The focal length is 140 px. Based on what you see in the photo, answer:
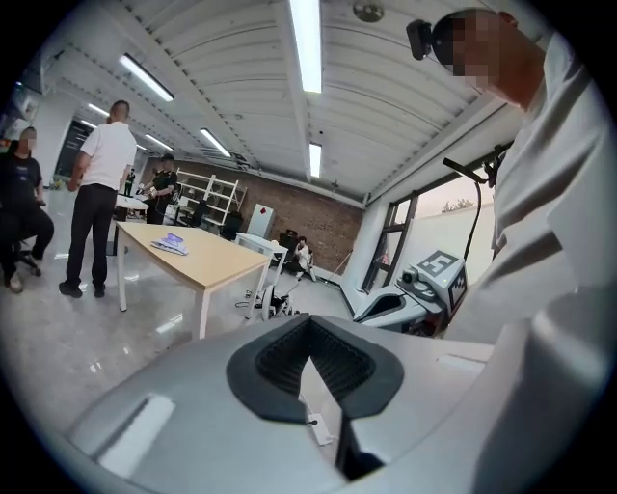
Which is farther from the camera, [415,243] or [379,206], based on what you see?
[379,206]

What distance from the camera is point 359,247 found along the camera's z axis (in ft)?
12.984

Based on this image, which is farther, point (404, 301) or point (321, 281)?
point (321, 281)

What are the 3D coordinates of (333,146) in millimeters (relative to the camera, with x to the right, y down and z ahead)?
(499, -1918, 2483)

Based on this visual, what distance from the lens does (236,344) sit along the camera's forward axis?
57mm

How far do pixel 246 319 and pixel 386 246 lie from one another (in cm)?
315.6

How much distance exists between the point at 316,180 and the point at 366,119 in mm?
2933

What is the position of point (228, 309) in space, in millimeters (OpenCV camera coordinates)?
(-961, 781, 1551)

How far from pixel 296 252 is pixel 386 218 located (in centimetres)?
244.7

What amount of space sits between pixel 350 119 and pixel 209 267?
8.170ft

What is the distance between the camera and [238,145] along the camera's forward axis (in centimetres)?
325.9

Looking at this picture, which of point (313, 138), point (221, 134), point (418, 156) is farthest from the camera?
point (221, 134)

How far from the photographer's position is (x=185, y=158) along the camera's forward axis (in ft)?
15.104

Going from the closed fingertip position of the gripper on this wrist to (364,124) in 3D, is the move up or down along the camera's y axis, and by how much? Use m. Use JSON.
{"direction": "up", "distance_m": 1.821}

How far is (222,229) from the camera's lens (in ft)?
13.226

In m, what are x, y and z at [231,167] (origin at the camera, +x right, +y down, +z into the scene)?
(-2.779, -2.859, 4.637)

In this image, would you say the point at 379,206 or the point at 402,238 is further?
the point at 379,206

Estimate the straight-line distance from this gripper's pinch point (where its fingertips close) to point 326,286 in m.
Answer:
4.189

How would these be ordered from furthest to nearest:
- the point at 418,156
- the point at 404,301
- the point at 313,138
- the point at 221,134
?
the point at 221,134, the point at 313,138, the point at 418,156, the point at 404,301

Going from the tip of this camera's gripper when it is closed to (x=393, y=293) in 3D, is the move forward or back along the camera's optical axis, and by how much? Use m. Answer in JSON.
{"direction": "forward", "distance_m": 0.103}

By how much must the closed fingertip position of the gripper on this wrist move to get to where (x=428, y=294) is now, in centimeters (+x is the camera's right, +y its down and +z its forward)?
(16.8, 1.9, 5.9)

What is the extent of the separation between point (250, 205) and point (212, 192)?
1.329m

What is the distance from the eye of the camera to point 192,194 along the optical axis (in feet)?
13.994

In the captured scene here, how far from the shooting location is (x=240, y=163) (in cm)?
417.8

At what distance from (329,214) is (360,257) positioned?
170.2 centimetres

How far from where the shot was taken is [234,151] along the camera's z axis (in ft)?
12.253

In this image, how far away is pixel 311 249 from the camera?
4.601 metres
